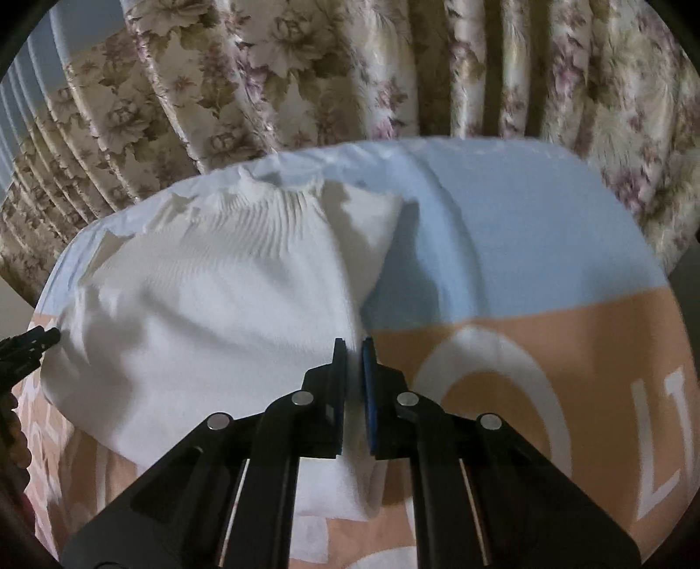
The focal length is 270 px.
How far is the sweater at (210, 315) from where the picture was taken? Roughly is fine. Say it as you would aloud.
Answer: seventeen centimetres
How far is the surface at (384, 125) from where the picture was taken? Roughly is fine. Say it as you would aloud.
Answer: forty centimetres
How far is the surface at (535, 188) from where the picture was taken? Roughly is fine. Say it as you would aloud.
Answer: twenty centimetres
How far is the surface at (505, 321) from where the picture was taken? Roughly is fine. Say it as you would aloud.
Answer: fourteen centimetres
How far is the surface at (171, 106) from where the picture was taken? Roughly is fine. Say it as you would aloud.
Answer: thirty-eight centimetres
How far is the surface at (328, 279) from where the picture was taken? Roughly is fine. Say it as you would aloud.
Answer: sixteen centimetres
